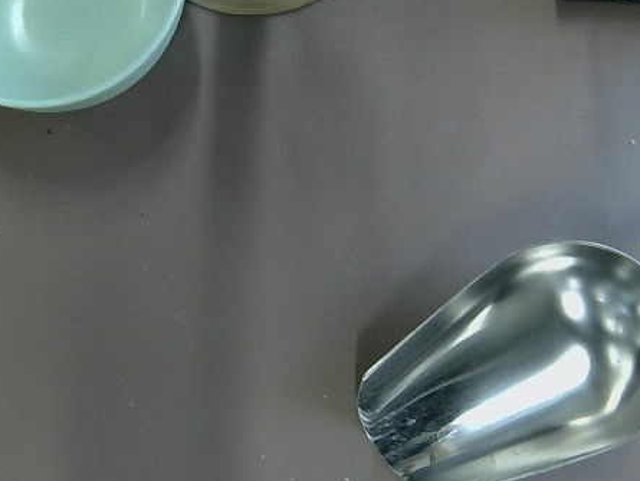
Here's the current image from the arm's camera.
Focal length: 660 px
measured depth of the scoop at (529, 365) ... 30.7cm
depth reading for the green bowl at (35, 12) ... 33.9cm
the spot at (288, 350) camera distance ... 33.5cm
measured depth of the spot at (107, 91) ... 28.9cm
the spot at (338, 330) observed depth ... 33.7cm
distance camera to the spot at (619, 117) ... 35.3cm
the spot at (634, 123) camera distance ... 35.4cm
